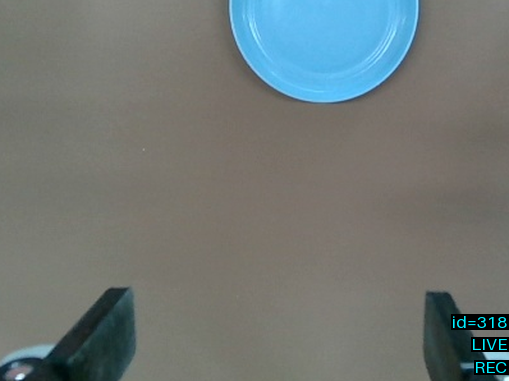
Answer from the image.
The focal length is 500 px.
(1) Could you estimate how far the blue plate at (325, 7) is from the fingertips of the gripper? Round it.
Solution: The gap from the gripper tips to the blue plate at (325, 7) is around 42cm.
